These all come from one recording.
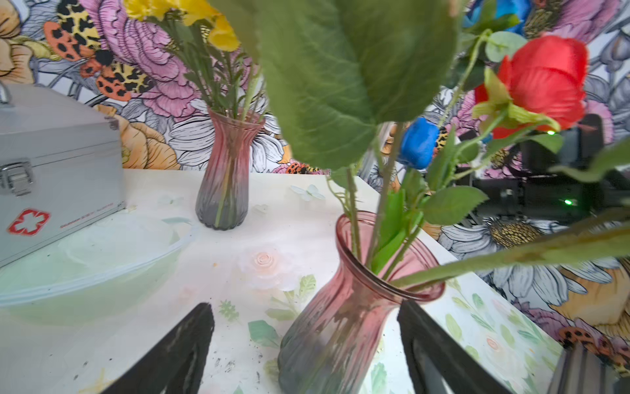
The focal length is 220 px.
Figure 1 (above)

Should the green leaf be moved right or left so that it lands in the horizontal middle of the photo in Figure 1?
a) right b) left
b
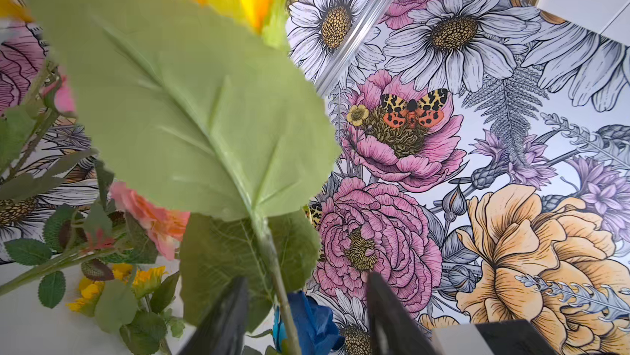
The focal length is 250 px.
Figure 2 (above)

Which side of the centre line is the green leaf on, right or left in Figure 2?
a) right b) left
b
